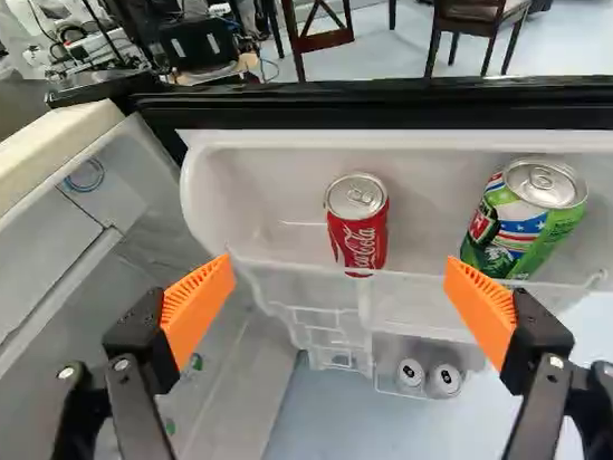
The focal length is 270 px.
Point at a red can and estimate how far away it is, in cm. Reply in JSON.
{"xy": [356, 237], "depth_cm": 22.5}
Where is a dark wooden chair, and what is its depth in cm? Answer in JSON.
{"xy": [480, 11], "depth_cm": 139.0}
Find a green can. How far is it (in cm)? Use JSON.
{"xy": [525, 221], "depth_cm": 18.7}
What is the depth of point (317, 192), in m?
0.29
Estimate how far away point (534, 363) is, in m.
0.10
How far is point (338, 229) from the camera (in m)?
0.23
